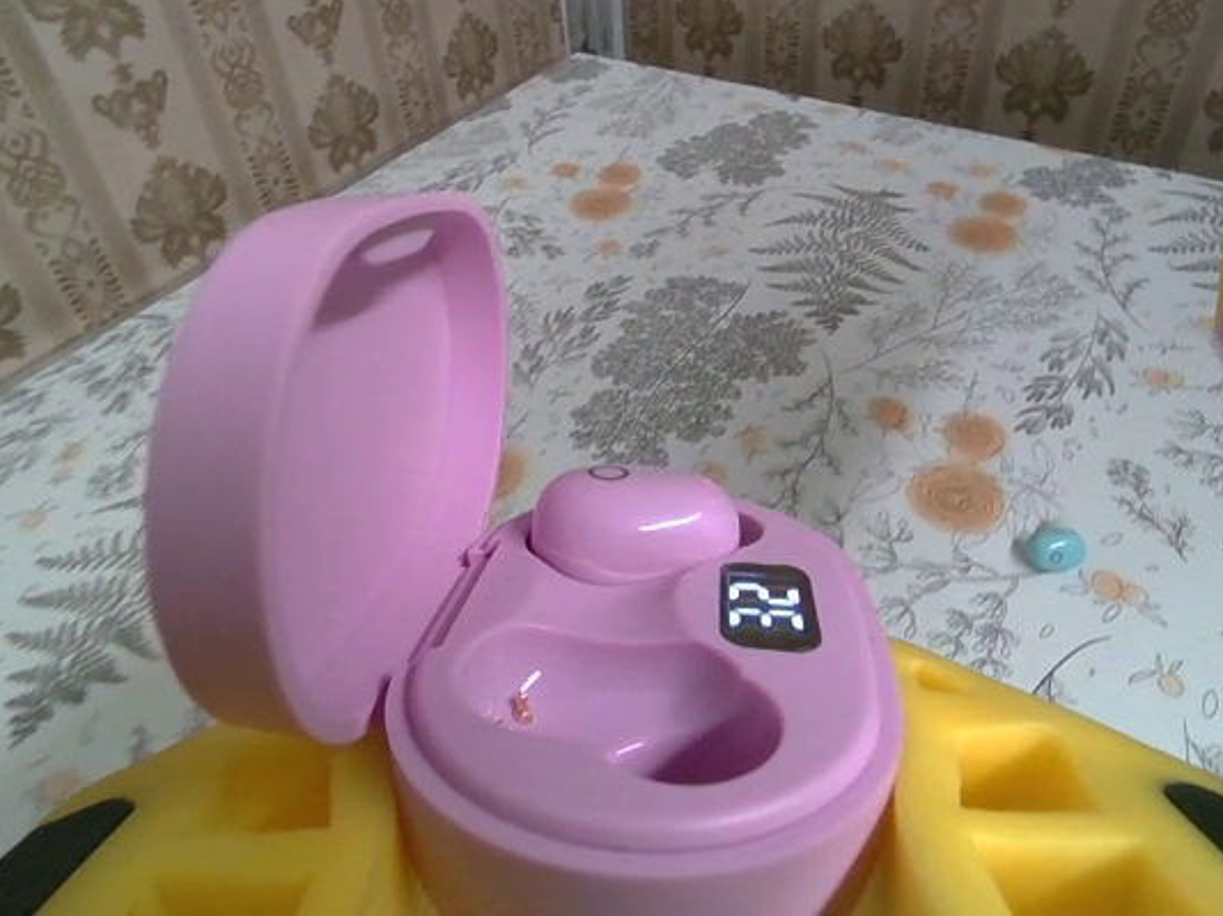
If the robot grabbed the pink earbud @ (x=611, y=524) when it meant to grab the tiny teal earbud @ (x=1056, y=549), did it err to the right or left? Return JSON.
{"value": "left"}

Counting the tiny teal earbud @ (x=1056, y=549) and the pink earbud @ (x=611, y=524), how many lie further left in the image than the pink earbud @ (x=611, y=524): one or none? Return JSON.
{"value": "none"}

